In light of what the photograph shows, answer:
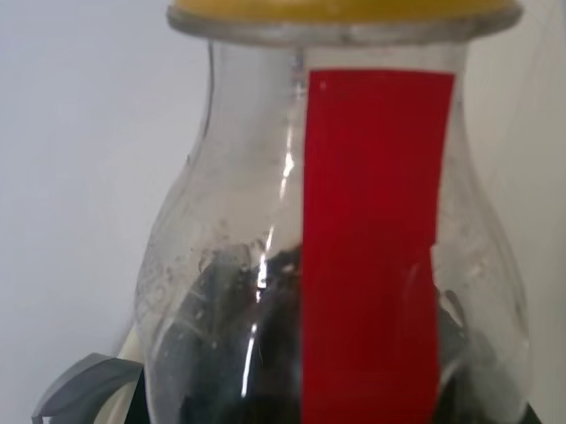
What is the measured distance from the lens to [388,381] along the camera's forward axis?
60 millimetres

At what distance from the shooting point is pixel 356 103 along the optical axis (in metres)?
0.157

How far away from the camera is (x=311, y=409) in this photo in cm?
6.2

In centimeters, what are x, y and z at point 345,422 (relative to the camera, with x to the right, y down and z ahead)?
(1.0, 3.3, 6.1)

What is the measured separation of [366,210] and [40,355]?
0.530 meters

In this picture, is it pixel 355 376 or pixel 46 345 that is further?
pixel 46 345

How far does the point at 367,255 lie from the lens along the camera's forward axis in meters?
0.098

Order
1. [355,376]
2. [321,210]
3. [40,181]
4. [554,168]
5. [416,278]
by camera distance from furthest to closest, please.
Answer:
[40,181] → [554,168] → [321,210] → [416,278] → [355,376]

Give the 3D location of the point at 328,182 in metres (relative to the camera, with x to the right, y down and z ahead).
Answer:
(0.015, -0.010, 0.131)

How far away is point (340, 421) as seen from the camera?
6.1 centimetres

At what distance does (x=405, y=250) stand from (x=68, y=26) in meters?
0.471

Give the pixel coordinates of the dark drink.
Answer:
(216, 377)

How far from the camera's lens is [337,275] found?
0.294 ft

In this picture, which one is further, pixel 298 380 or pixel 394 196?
pixel 394 196

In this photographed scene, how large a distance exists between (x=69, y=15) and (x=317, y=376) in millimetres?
493

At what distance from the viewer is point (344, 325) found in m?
0.071

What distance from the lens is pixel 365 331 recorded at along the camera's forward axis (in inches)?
2.73

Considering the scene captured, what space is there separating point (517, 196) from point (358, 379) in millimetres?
251
